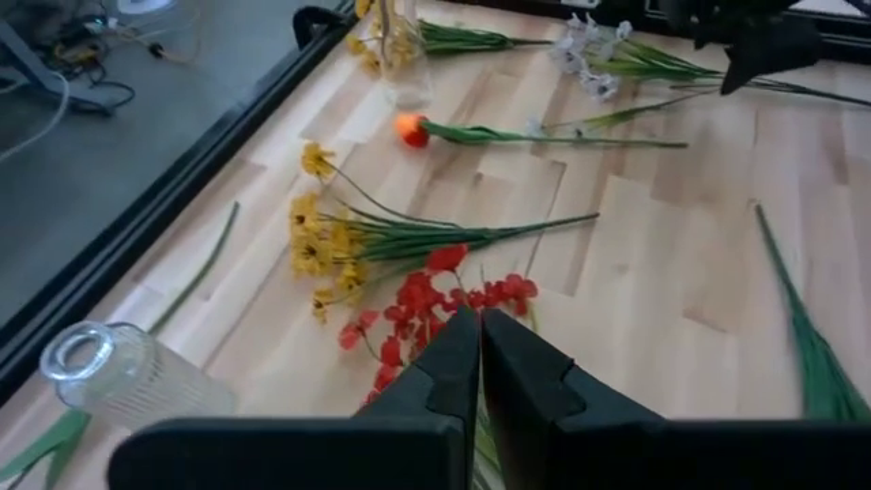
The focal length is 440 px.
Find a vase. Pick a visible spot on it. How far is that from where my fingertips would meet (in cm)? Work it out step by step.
Where the fingertips would meet: at (480, 325), depth ≈ 11.0 cm
Vase: at (400, 46), depth ≈ 48.9 cm
Forward = object depth - fingertip depth = 48.9 - 11.0 = 37.9 cm
Right of the fingertips ≈ -5.3 cm
Down from the fingertips ≈ -24.3 cm
Straight-line distance = √(forward² + right² + down²) = √(37.9² + (-5.3)² + (-24.3)²) = 45.3 cm
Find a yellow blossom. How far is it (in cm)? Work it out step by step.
Position in the image: (319, 168)
Opposite edges: (304, 154), (333, 168)
Span in the image = √((333 - 304)² + (168 - 154)²) = 32 px
Real span ≈ 3.2 cm
Distance from the camera = focal length · real span / span in the image = 440 · 3.2 / 32 = 44.0 cm
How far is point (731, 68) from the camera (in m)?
0.444
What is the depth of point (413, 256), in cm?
40.6
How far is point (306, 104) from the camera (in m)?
0.552
